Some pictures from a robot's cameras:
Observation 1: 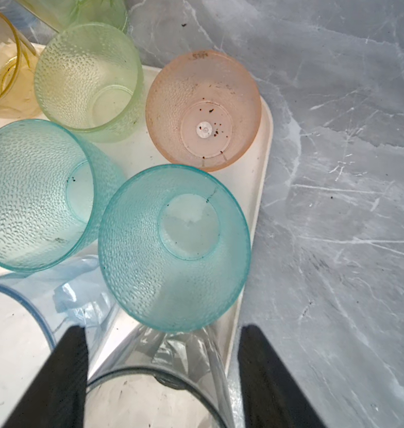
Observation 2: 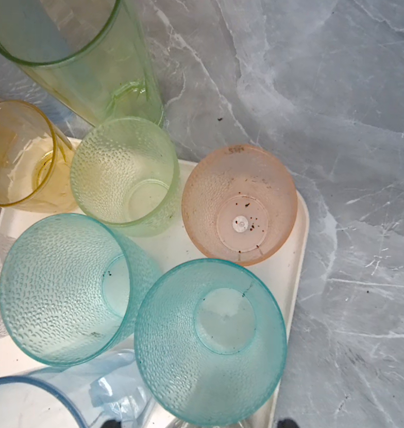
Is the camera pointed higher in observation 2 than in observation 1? yes
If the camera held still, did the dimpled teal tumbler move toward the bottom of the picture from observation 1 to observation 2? yes
